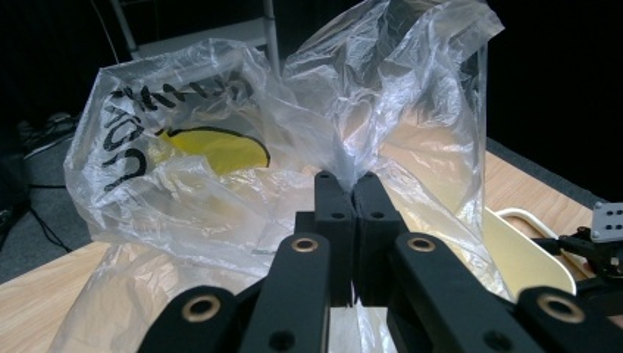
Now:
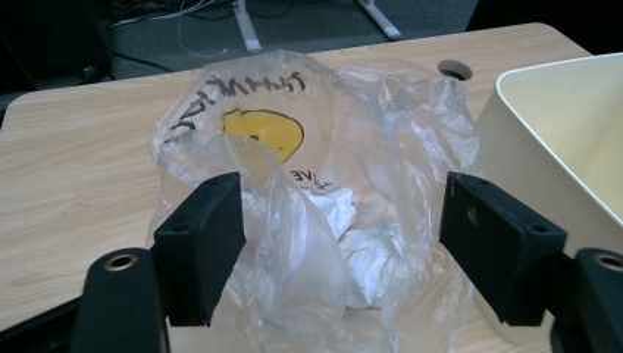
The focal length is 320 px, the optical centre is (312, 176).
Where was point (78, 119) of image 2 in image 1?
out of view
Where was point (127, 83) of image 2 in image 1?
[40, 270]
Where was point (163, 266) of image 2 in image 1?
on the gripper
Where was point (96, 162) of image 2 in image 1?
out of view
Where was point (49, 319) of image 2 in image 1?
on the gripper
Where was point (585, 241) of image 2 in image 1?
out of view
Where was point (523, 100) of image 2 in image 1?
hidden
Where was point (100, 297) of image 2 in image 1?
on the gripper
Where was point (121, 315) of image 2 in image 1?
on the gripper
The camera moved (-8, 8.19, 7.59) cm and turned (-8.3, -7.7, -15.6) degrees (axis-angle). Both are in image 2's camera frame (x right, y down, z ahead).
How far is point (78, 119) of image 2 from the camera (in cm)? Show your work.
Same point in image 1: out of view, so can't triangulate
Depth by eye ≈ 34.7 cm
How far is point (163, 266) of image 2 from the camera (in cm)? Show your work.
Same point in image 1: it moves with the camera, so can't triangulate
Depth by eye ≈ 6.6 cm
